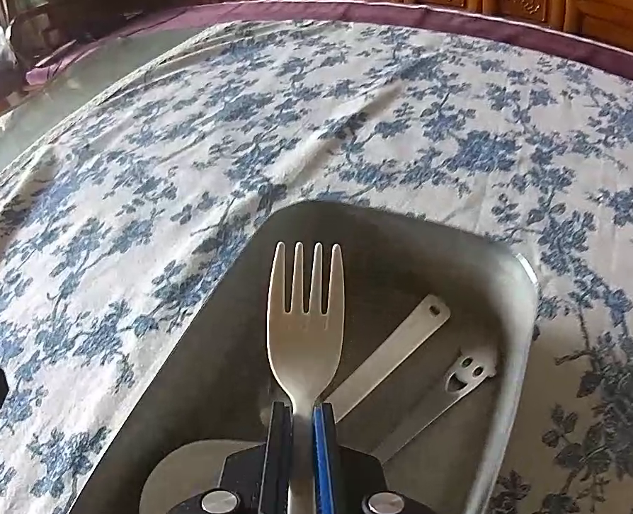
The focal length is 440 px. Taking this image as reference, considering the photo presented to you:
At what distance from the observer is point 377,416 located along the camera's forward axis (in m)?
0.18

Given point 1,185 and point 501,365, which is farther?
point 1,185

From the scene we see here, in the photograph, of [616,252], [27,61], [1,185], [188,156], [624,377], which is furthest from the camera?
[27,61]

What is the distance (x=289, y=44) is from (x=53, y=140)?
32.1cm

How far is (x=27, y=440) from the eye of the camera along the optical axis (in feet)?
0.61

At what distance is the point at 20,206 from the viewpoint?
349 mm

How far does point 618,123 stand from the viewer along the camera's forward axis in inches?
13.41

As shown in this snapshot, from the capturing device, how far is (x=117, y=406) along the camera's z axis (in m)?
0.20

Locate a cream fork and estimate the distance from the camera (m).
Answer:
(305, 329), 0.141 m

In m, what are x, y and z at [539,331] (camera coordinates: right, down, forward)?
(0.116, 0.035, 0.202)

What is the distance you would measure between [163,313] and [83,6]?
1682 mm

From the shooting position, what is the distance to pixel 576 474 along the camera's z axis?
5.85 inches

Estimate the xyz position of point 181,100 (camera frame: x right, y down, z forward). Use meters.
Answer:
(-0.146, -0.177, 0.447)

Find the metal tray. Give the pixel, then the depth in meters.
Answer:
(396,265), 0.206 meters

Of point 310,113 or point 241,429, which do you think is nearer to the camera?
point 241,429

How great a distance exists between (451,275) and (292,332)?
8.9cm

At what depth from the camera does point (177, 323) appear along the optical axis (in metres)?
0.23

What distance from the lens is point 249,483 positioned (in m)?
0.08

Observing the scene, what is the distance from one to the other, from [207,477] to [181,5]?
67.51 inches
